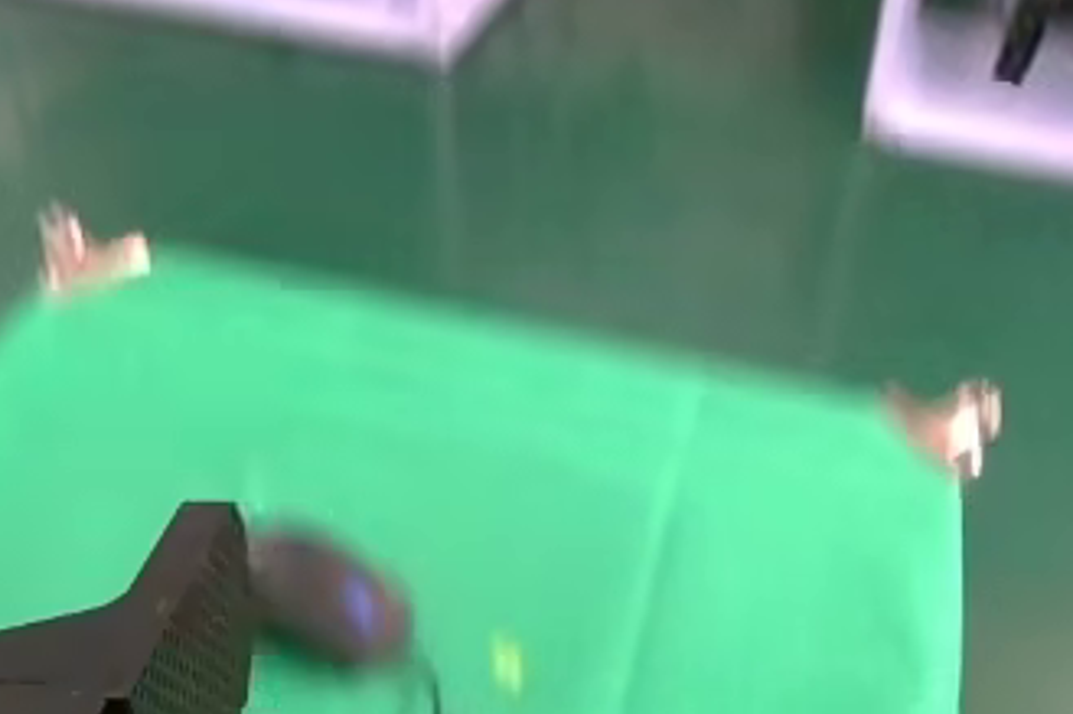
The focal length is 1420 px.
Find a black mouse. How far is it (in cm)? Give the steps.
Pixel: (327, 601)
Opposite edges: (331, 542), (331, 663)
Span in pixels = 663 - 542 = 121 px
True span: about 5.6 cm
Distance from the camera = focal length * true span / span in pixels = 1420 * 5.6 / 121 = 65.7 cm
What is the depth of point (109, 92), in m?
2.461
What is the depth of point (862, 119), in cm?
263.9
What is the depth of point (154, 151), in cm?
234.1
